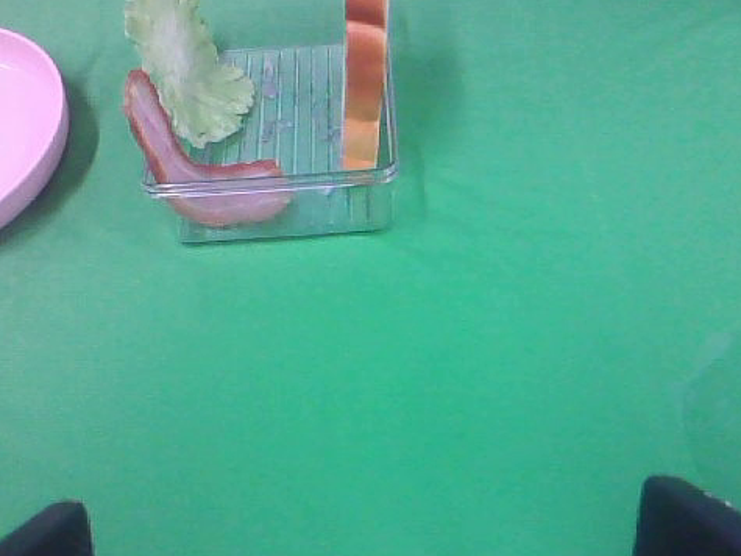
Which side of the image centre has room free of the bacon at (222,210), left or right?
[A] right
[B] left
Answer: [A]
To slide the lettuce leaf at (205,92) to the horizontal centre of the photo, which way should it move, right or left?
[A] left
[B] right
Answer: [B]
